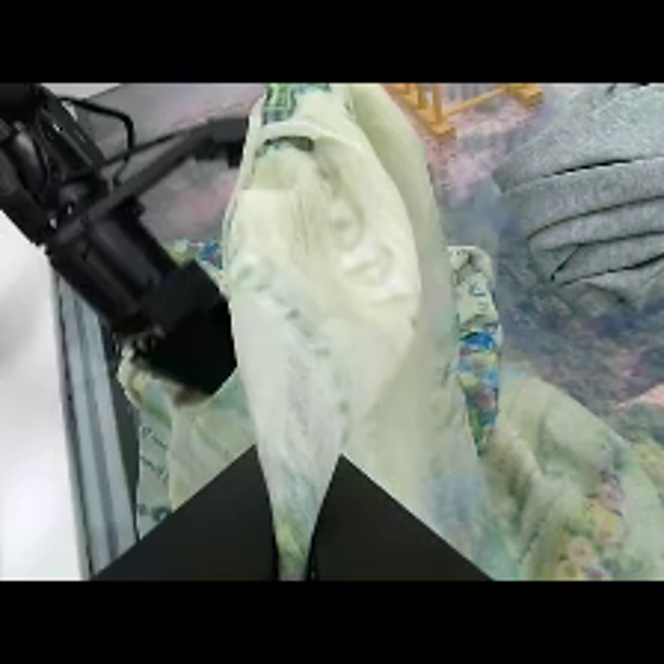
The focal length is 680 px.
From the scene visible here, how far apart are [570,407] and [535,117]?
15.32 inches

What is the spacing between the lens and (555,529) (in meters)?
0.43

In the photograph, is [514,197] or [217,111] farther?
[217,111]

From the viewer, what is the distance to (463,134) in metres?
0.75

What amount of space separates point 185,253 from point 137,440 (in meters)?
0.24

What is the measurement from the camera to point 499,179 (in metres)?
0.67

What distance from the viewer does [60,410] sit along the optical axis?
2.043 feet

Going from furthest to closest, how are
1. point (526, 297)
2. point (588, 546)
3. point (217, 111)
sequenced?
point (217, 111) > point (526, 297) > point (588, 546)

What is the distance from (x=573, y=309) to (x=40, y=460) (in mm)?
470

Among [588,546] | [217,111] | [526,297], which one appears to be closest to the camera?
[588,546]

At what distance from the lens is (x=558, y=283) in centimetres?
58.5

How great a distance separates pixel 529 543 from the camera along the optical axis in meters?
0.44

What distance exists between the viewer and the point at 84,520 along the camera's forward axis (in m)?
0.54

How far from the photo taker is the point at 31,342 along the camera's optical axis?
2.287ft

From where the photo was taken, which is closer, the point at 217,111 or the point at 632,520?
the point at 632,520

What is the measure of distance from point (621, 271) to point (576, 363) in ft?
0.35

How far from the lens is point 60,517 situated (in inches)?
21.50

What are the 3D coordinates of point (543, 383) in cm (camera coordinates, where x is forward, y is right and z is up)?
(51.9, 19.5, -1.2)

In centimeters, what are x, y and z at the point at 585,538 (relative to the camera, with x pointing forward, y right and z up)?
(41.9, 18.3, -10.5)

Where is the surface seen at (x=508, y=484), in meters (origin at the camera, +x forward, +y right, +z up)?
(0.465, 0.151, -0.080)

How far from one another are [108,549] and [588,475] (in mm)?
347

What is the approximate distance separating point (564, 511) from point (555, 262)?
0.835 ft

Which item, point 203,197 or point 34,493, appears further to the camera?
point 203,197
